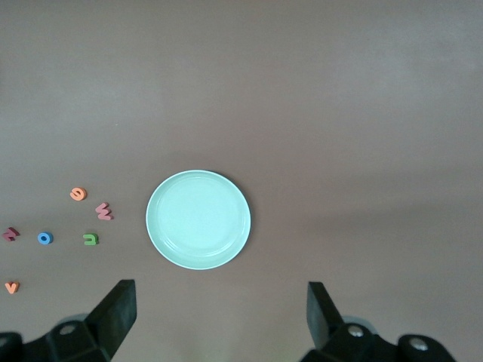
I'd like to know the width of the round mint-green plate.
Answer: 0.198 m.
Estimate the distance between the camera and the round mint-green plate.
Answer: 0.577 m.
